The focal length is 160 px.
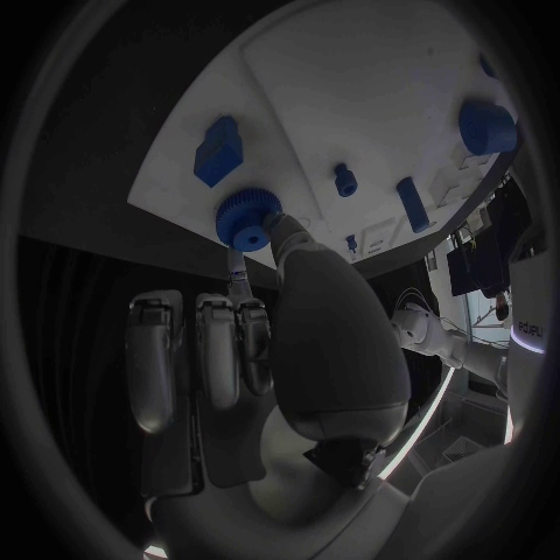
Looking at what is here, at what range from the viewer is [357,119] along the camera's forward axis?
5.9 cm

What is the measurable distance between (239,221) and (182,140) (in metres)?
0.064

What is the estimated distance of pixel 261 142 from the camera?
0.081 meters

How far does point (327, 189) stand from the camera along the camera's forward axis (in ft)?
0.352

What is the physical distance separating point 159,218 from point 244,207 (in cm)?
8.5

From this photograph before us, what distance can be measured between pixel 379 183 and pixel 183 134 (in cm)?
14.3

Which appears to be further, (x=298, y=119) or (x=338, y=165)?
(x=338, y=165)

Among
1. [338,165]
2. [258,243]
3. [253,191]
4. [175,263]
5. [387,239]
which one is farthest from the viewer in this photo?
[387,239]

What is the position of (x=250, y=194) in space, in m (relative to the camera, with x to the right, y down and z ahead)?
(-0.020, -0.052, 0.111)

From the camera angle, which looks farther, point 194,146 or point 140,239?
point 140,239

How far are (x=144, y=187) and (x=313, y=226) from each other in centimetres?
16.9

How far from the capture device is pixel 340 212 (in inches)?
5.54

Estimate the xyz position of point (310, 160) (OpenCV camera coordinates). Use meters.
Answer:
(0.021, -0.057, 0.082)

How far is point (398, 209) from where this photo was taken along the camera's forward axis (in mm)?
166

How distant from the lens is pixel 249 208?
0.114m

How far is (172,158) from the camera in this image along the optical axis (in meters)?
0.072

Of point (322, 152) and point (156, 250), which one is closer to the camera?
point (322, 152)

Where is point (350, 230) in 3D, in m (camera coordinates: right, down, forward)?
(0.103, -0.055, 0.201)

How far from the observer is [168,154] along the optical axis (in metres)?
0.069

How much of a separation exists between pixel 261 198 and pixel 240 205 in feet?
0.054

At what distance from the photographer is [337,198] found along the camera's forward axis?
119mm

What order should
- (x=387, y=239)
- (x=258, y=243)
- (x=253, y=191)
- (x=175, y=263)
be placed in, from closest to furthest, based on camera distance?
(x=253, y=191)
(x=258, y=243)
(x=175, y=263)
(x=387, y=239)

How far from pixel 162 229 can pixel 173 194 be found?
0.179 feet
